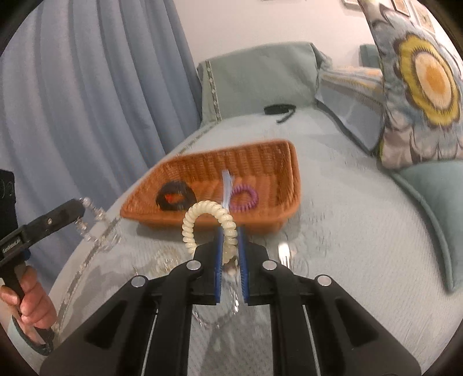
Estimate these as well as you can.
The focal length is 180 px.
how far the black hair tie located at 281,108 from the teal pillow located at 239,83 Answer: I'd say 334 millimeters.
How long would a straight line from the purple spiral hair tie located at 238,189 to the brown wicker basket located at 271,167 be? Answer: Around 84 millimeters, point to point.
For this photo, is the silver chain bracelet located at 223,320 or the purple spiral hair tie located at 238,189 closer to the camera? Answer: That would be the silver chain bracelet.
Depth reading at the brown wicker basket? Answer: About 329 millimeters from the camera.
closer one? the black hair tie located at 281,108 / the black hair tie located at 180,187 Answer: The black hair tie located at 180,187, by the look of it.
